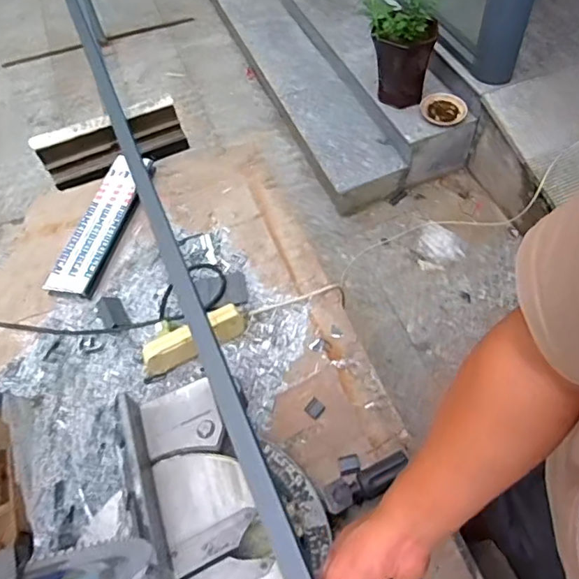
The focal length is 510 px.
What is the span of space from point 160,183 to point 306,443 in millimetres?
618

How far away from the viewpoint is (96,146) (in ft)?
3.854

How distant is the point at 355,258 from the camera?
5.998ft

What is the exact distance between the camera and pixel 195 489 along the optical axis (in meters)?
0.770

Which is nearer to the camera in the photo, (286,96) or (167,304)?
(167,304)

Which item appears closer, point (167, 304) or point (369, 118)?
point (167, 304)

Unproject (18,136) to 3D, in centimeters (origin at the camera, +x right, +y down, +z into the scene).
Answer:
(-117.8, -69.6, 237.1)

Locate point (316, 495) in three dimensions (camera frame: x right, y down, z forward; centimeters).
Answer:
(4.5, 27.8, 77.3)

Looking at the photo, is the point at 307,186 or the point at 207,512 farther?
the point at 307,186

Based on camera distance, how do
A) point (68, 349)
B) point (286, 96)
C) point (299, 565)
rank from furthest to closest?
point (286, 96) > point (68, 349) > point (299, 565)

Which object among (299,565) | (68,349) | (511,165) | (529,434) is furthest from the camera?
(511,165)

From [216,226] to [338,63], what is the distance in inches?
54.80

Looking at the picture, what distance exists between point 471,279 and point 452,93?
714 mm

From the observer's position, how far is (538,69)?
1733mm

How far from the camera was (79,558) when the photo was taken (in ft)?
1.578

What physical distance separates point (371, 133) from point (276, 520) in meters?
1.601

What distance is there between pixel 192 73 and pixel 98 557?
2.397 metres

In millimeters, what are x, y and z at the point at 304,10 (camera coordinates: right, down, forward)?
(70, -1315, 2236)

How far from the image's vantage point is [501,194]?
69.78 inches

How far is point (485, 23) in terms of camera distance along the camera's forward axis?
1.782 meters

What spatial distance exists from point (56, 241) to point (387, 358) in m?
0.991

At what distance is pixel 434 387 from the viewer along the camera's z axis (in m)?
1.573

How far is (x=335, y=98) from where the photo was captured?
6.820 feet
